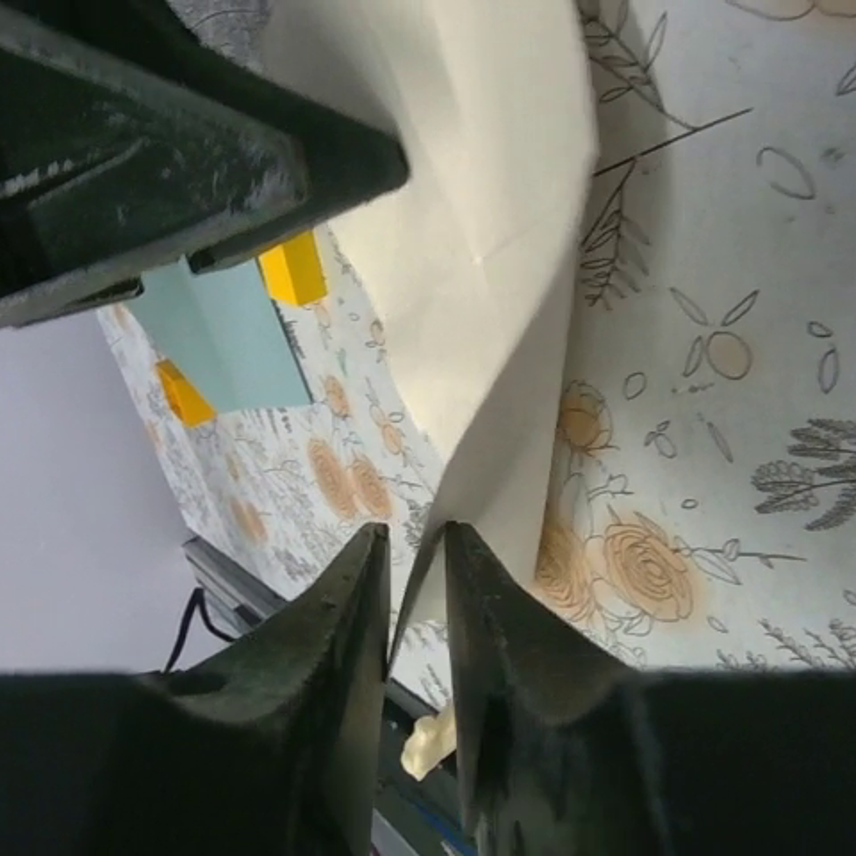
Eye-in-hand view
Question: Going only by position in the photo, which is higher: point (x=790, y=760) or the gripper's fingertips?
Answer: the gripper's fingertips

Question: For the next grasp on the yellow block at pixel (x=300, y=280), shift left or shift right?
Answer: left

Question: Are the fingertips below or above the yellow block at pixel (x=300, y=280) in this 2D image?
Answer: below

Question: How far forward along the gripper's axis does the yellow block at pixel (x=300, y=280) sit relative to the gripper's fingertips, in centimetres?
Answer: 12.7 cm

